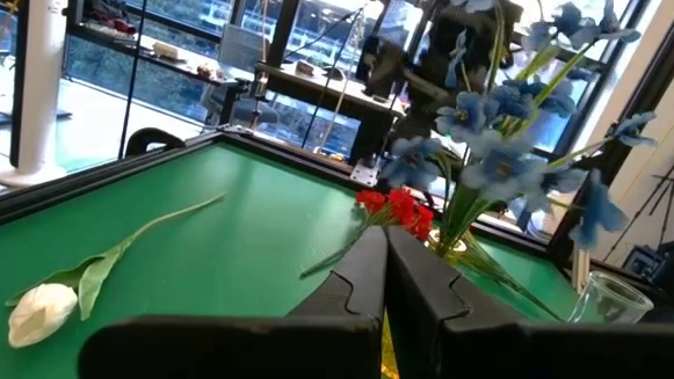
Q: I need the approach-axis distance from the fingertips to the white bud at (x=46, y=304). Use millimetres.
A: 105
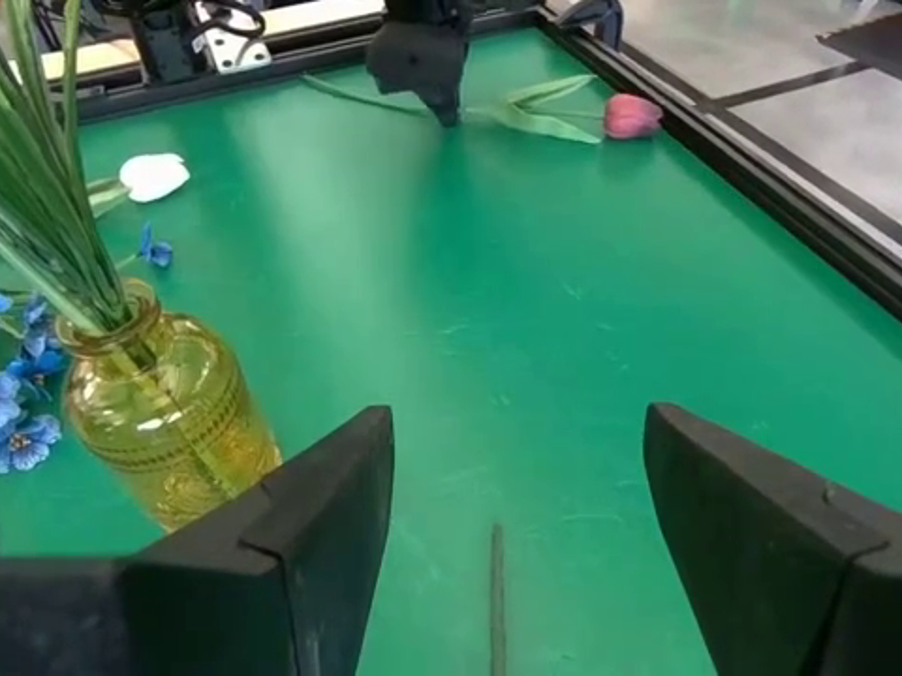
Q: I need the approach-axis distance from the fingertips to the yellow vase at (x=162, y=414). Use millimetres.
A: 99
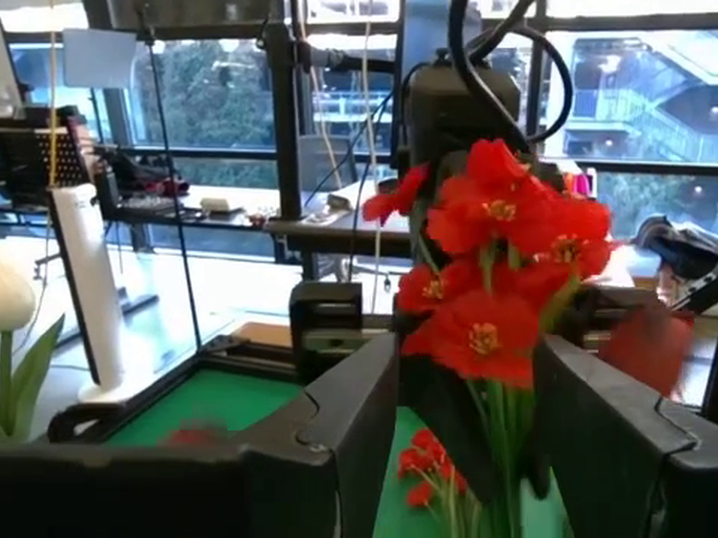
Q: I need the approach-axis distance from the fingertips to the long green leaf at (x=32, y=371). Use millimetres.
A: 116
